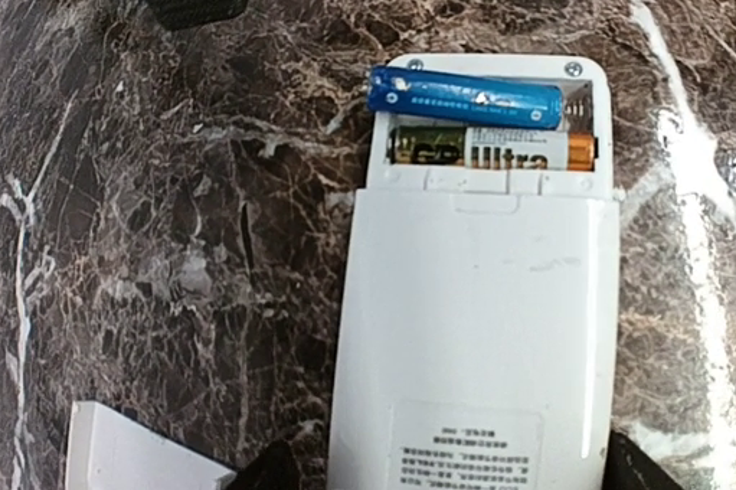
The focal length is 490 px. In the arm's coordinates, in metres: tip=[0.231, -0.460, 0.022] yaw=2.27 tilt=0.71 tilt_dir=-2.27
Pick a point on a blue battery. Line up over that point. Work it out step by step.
Blue battery: at (399, 90)
Going straight down, the gripper lands at: (448, 465)
Offset right in the picture ≈ -0.007 m
Offset up in the picture ≈ 0.077 m
Picture right, in the arm's axes = (cos(yaw), sin(yaw)) = (cos(2.27), sin(2.27)) = (-0.644, 0.765)
Picture up, in the arm's axes = (-sin(yaw), cos(yaw)) = (-0.765, -0.644)
Move = offset right × picture right + offset up × picture up = -0.007 × (-0.644, 0.765) + 0.077 × (-0.765, -0.644) = (-0.054, -0.055) m
Target = tip + move = (0.231, -0.460) + (-0.054, -0.055) = (0.177, -0.515) m
Distance to move = √((-0.054)² + (-0.055)²) = 0.077 m
Lined up already (within 0.02 m)? 0.077 ≥ 0.02, so no
